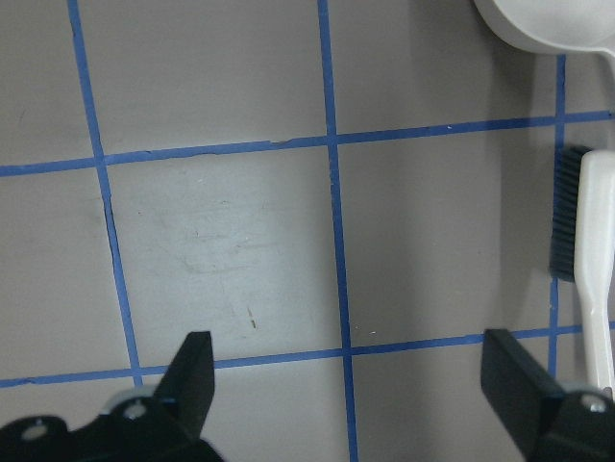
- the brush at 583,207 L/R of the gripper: Right.
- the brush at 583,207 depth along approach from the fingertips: 29.0 cm.
